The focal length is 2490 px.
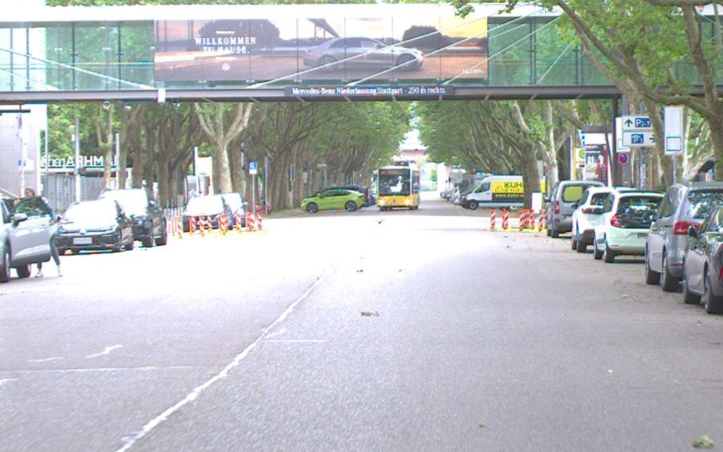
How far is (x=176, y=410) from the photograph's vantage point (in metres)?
17.4

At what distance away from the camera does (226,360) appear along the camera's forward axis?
22.2m

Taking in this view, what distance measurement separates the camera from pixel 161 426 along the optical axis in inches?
635

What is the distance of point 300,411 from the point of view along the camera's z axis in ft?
57.0

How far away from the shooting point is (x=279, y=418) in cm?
1682

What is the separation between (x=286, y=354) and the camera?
23.1m

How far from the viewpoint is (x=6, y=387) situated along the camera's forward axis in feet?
64.9
